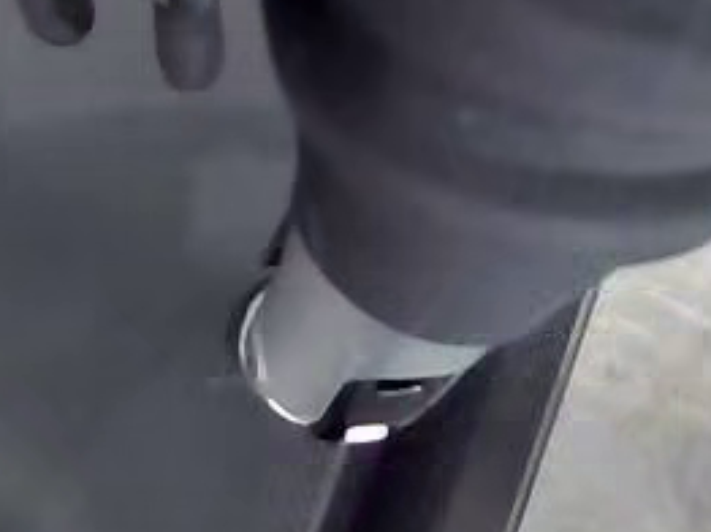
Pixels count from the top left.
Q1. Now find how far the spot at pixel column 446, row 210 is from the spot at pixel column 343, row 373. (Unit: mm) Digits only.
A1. 38

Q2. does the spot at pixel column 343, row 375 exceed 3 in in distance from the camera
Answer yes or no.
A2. yes

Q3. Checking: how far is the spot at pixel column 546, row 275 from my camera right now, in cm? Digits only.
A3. 7.8

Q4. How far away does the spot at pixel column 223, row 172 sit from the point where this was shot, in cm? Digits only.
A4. 23.3

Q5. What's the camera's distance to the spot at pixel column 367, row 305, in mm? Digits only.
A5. 88

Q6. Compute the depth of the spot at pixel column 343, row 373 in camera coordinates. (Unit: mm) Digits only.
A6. 103

